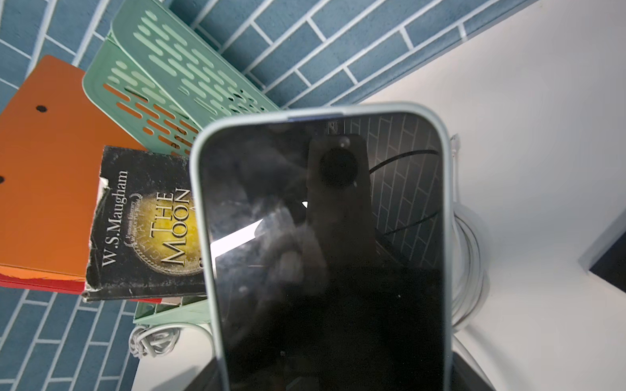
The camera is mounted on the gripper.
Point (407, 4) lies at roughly 340 mm from the camera.
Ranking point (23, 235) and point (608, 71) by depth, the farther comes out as point (23, 235).
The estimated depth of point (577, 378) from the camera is 165 mm.
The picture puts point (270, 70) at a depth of 430 mm.
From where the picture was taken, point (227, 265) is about 79 mm away.
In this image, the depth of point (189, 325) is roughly 456 mm.
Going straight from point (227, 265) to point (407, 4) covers 383 mm.
